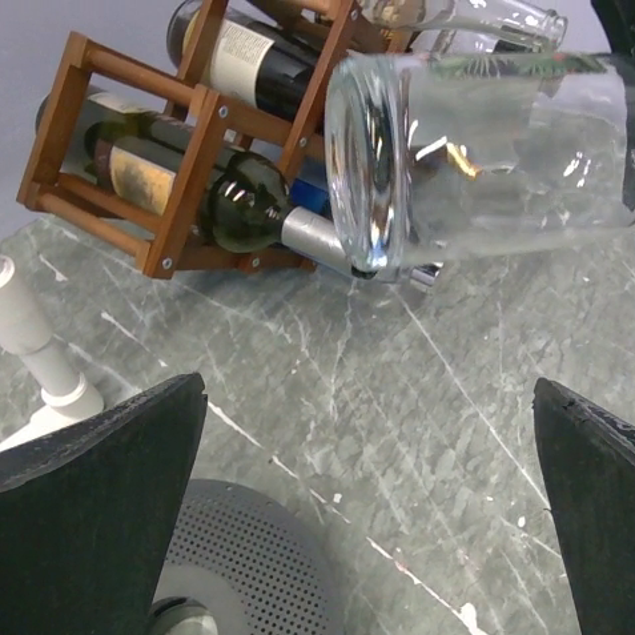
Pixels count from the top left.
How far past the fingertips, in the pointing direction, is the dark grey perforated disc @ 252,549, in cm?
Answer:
around 3.4 cm
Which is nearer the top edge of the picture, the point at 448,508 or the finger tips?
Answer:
the finger tips
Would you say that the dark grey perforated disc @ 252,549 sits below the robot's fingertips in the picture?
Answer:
yes
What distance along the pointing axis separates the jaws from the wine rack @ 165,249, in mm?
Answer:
around 188 mm
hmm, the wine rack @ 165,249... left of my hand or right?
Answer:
left
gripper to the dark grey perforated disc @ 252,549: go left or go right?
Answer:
left
